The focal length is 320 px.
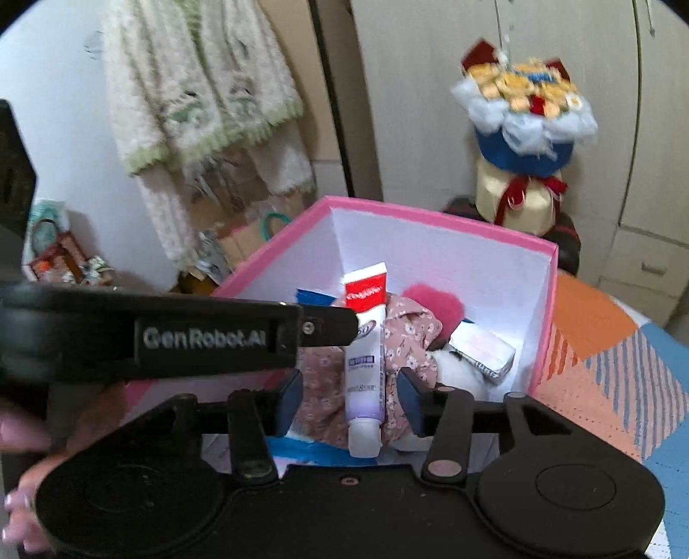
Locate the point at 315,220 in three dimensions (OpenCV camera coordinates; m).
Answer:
(-0.030, -0.074, 0.278)

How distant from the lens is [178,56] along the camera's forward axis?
1.765 ft

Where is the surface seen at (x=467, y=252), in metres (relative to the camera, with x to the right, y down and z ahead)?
(0.093, -0.040, 0.237)

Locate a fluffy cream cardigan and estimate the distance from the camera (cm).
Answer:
[198,86], 61.5 cm

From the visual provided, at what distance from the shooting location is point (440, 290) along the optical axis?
28.2 cm

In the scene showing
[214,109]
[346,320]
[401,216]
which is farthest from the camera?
[214,109]

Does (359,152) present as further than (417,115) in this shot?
Yes

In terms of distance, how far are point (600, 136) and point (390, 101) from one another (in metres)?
0.54

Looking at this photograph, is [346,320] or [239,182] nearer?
[346,320]

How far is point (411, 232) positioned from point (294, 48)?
92.6 centimetres

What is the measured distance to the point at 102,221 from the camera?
1.02m

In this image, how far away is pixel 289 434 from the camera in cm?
19.0

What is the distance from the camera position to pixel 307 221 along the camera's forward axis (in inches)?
10.67

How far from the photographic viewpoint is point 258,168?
1015mm

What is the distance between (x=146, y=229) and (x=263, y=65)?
3.009 ft

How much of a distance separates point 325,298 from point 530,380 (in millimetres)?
155

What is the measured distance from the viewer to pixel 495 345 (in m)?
0.19

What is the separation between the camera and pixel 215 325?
7.0 cm
